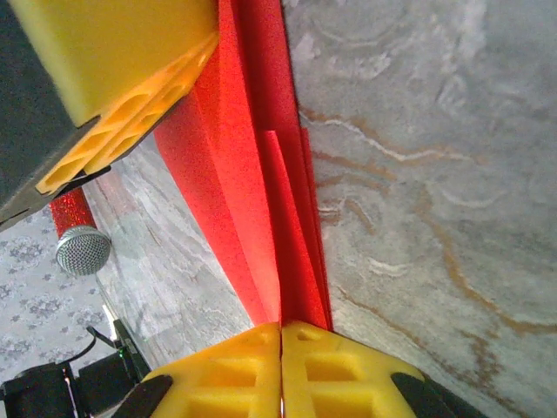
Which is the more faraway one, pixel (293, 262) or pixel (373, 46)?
Pixel (293, 262).
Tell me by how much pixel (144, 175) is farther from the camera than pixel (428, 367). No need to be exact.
0.12 m.
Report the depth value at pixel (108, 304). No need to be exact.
0.62 m.
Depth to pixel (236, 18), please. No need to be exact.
0.07 m.
